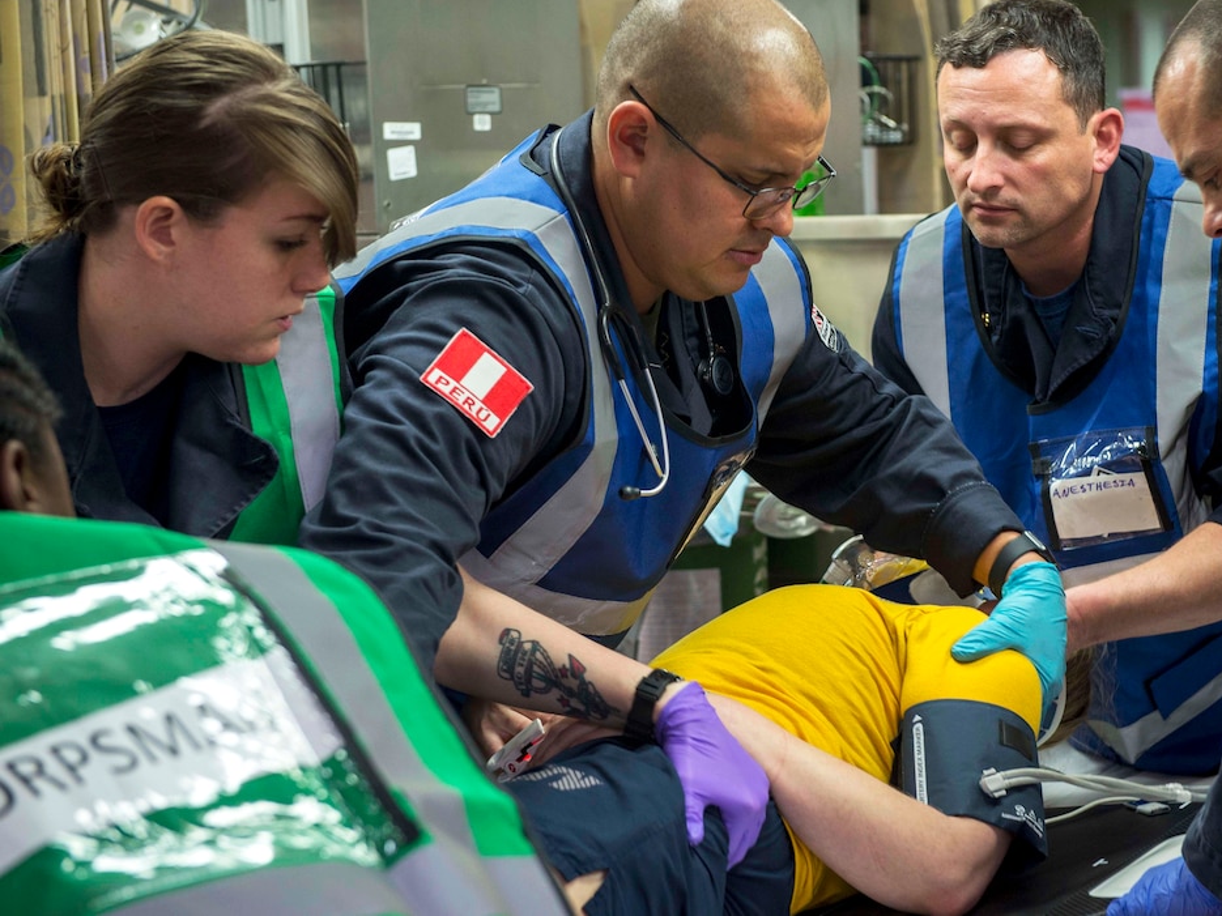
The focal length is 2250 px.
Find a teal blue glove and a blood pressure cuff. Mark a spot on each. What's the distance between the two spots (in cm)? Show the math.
Teal blue glove: pixel (1025, 626), depth ≈ 203.4 cm
Blood pressure cuff: pixel (963, 762), depth ≈ 191.0 cm
Gap across the image ≈ 12.7 cm
Depth gap = 203.4 − 191.0 = 12.4 cm
Distance = √(gap across the image² + depth gap²) = √(12.7² + 12.4²) = 17.7 cm
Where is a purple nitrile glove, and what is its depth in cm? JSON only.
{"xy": [712, 771], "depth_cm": 177.8}
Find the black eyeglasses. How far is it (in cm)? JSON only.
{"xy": [758, 196], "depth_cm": 194.8}
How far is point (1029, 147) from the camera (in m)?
2.304
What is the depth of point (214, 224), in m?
1.728
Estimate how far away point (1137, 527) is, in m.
2.298
